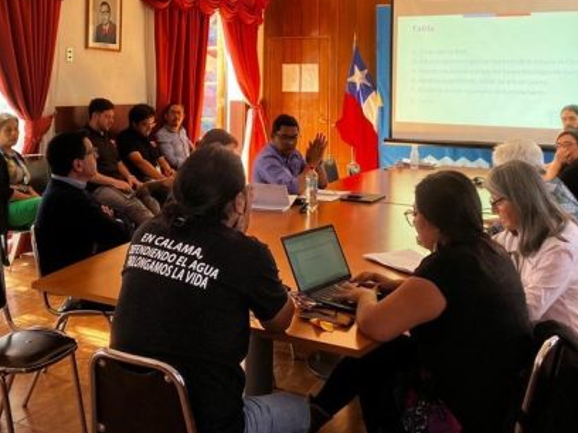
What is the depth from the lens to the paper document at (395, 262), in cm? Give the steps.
Edge pixels: (364, 254), (417, 267)
True size parallel to the image plane ≈ 20.4 cm
Size in pixels = √((417 − 364)² + (267 − 254)²) = 55 px
Focal length ≈ 750 px
Distance = focal length × true size ÷ size in pixels = 750 × 20.4 ÷ 55 = 278.2 cm
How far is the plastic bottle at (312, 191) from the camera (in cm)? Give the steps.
Edge pixels: (311, 169), (311, 211)
True size parallel to the image plane ≈ 22.6 cm
Size in pixels = 211 − 169 = 42 px
Distance = focal length × true size ÷ size in pixels = 750 × 22.6 ÷ 42 = 403.6 cm
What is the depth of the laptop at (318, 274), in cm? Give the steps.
Edge pixels: (320, 225), (351, 313)
True size parallel to the image plane ≈ 30.0 cm
Size in pixels = √((351 − 320)² + (313 − 225)²) = 93 px
Distance = focal length × true size ÷ size in pixels = 750 × 30.0 ÷ 93 = 241.9 cm
